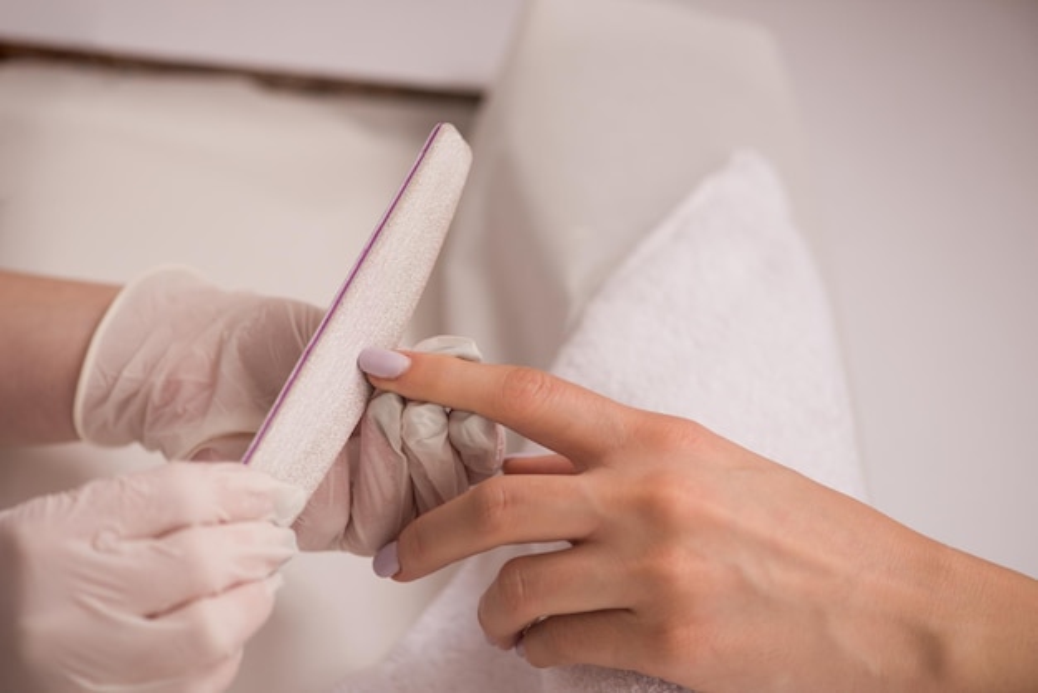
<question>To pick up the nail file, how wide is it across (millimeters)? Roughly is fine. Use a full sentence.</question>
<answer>The true width of the nail file is 23 millimeters.</answer>
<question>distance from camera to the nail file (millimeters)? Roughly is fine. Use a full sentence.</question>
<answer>The camera sees the nail file at a depth of 450 millimeters.</answer>
